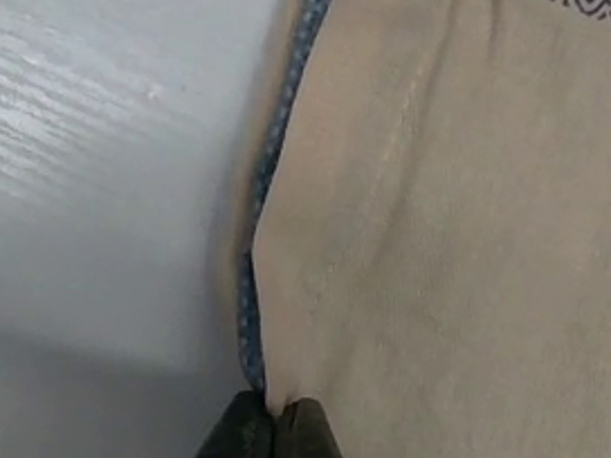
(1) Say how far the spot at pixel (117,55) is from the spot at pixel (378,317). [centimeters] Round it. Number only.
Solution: 6
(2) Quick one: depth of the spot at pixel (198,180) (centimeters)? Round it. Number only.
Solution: 15
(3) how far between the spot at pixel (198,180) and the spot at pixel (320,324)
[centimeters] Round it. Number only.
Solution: 3
